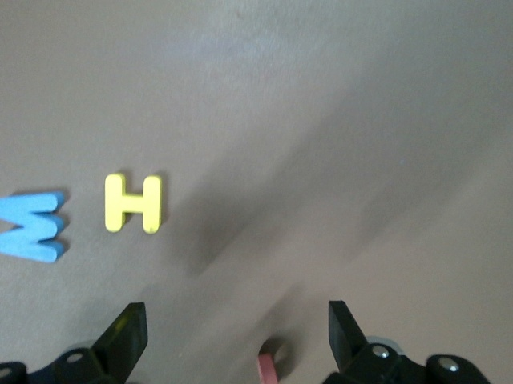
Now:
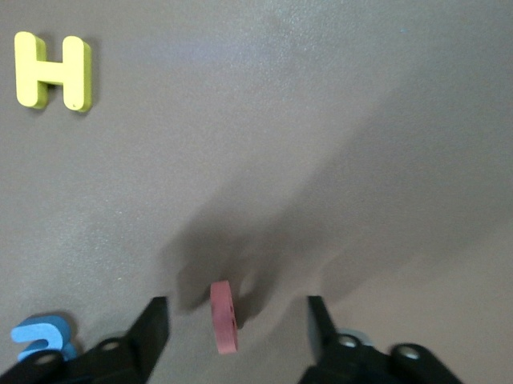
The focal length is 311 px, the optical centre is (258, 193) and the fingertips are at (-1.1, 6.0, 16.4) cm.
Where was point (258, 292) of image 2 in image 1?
[290, 356]
